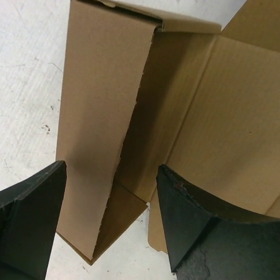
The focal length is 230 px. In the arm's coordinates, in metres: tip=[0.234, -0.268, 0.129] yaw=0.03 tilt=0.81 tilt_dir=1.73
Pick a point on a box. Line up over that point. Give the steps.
Box: pixel (99, 116)
Going straight down, the gripper lands at: (110, 168)
Gap right in the picture ≈ -0.002 m
Gap up in the picture ≈ 0.033 m
Picture right, in the arm's axes = (cos(yaw), sin(yaw)) = (cos(0.03), sin(0.03)) = (1.000, 0.030)
Picture up, in the arm's axes = (-sin(yaw), cos(yaw)) = (-0.030, 1.000)
Move = gap right × picture right + gap up × picture up = -0.002 × (1.000, 0.030) + 0.033 × (-0.030, 1.000) = (-0.003, 0.033) m
New position = tip + move = (0.234, -0.268) + (-0.003, 0.033) = (0.231, -0.235) m
Length of the move = √((-0.003)² + 0.033²) = 0.033 m
Lined up to begin with (within 0.02 m)? 0.033 ≥ 0.02, so no
